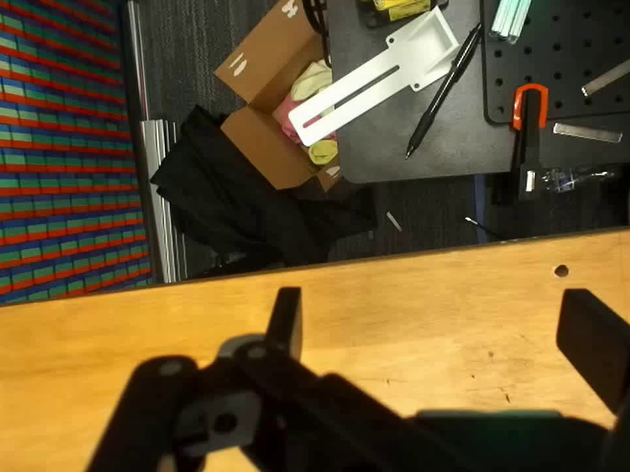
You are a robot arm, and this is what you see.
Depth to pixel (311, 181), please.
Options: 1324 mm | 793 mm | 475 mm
1324 mm

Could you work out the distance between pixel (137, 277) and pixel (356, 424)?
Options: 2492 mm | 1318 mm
1318 mm

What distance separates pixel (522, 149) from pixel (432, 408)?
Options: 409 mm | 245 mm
245 mm

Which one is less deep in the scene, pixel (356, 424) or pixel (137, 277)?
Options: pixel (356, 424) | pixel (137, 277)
pixel (356, 424)

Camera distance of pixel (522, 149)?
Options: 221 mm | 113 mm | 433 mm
433 mm

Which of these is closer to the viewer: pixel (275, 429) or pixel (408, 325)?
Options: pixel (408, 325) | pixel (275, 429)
pixel (275, 429)

